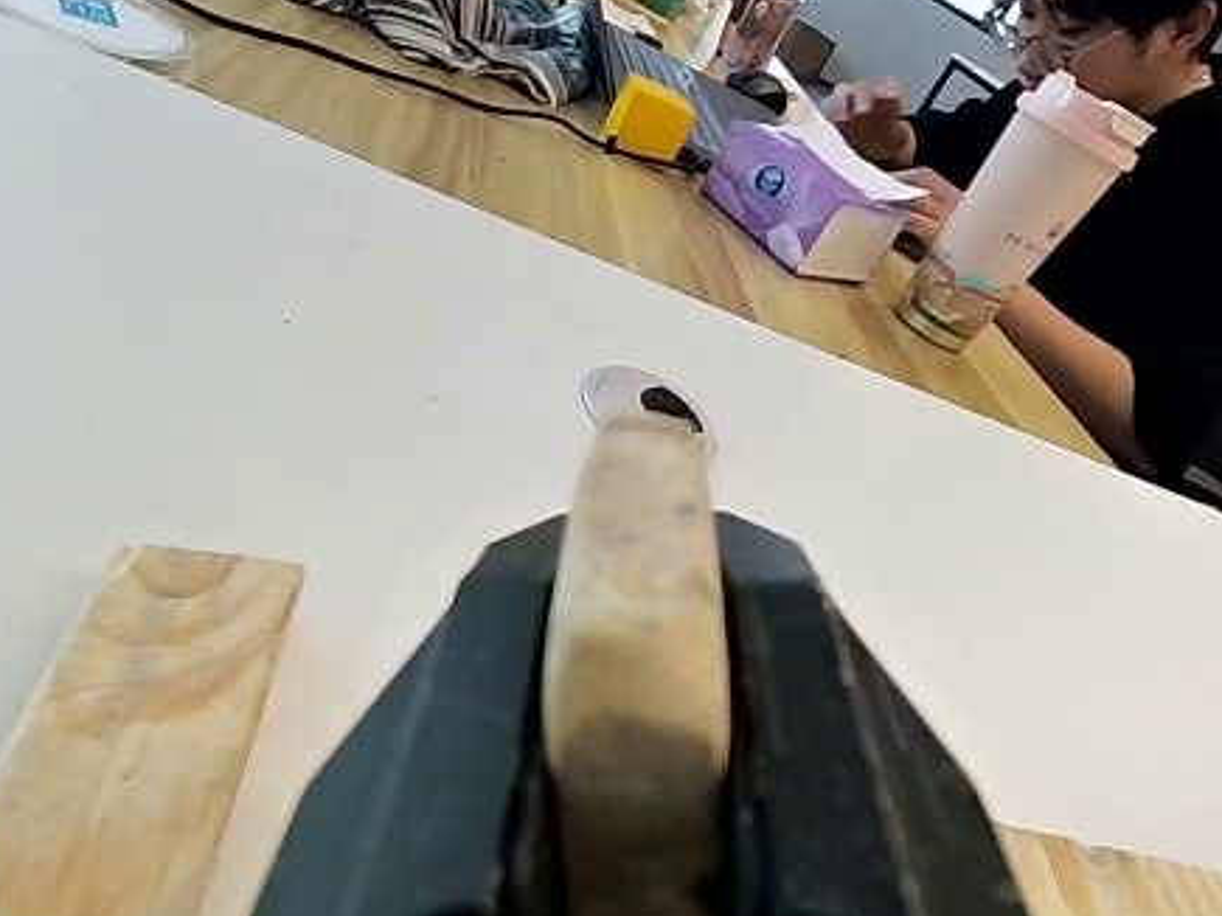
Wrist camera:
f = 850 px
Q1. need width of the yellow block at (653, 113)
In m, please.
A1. 0.065 metres

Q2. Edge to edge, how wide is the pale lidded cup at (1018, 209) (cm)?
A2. 7.3 centimetres

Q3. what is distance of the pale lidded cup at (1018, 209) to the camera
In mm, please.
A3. 584 millimetres

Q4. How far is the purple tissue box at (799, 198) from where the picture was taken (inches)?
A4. 24.3 inches

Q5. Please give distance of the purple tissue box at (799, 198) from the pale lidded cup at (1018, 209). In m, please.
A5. 0.148 metres

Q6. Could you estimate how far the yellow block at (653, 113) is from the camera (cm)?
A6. 64.9 centimetres

